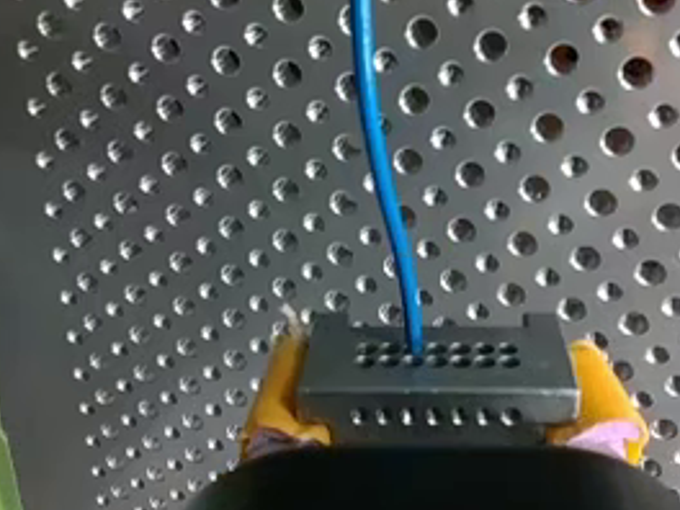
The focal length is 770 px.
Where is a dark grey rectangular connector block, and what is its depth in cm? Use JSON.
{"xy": [488, 387], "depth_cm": 11.2}
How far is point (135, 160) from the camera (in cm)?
26.7
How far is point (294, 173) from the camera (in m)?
0.254
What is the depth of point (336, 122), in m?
0.240
